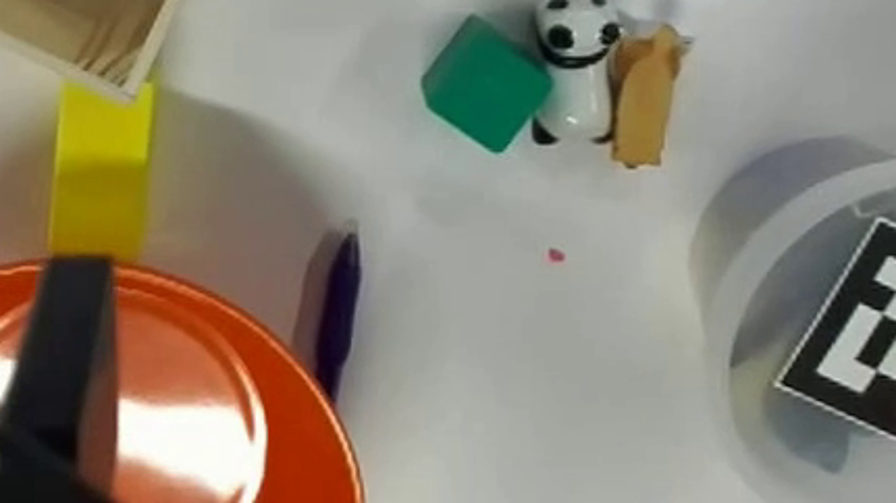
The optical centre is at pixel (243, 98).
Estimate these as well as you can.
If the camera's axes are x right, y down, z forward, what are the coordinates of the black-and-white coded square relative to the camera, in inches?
(7.0, 3.0, 17.5)

